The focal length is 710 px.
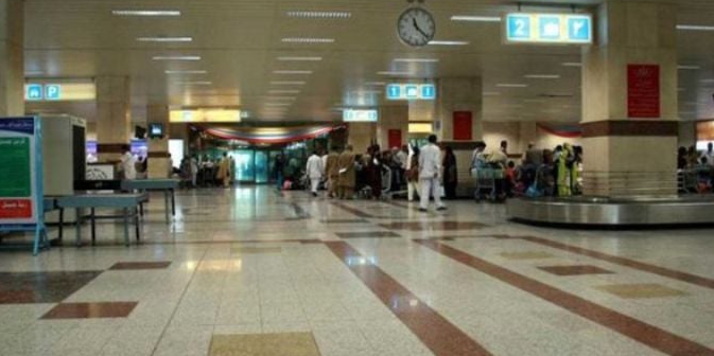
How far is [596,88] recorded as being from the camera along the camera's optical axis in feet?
44.7

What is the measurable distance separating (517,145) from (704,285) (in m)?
42.7

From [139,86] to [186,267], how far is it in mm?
19113

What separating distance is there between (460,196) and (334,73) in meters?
5.69

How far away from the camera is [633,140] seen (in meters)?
13.3

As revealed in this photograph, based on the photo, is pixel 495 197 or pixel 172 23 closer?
pixel 172 23

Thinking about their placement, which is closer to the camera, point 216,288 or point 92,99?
point 216,288

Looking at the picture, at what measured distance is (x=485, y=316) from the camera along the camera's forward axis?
5.40 metres

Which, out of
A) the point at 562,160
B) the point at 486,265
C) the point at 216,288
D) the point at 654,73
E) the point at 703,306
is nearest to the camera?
the point at 703,306

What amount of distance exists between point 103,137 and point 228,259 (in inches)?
655

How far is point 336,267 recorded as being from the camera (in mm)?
7934

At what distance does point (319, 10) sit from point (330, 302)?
886cm

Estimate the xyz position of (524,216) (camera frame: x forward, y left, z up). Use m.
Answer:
(13.30, -3.15, -0.73)

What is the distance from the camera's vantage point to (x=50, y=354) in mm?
4357

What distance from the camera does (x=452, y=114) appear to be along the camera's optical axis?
77.4 ft

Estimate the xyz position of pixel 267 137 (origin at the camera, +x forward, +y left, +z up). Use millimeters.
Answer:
(45021, 5630, 2581)

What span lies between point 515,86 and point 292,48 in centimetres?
1164

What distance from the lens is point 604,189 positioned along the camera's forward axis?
13324 mm

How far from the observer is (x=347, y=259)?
28.2 ft

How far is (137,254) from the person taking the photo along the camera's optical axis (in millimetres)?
9190

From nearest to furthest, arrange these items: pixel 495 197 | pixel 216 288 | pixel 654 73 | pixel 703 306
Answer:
pixel 703 306 → pixel 216 288 → pixel 654 73 → pixel 495 197

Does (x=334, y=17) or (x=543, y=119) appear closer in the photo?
(x=334, y=17)

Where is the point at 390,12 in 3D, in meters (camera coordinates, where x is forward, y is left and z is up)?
(13.94, -0.67, 3.25)
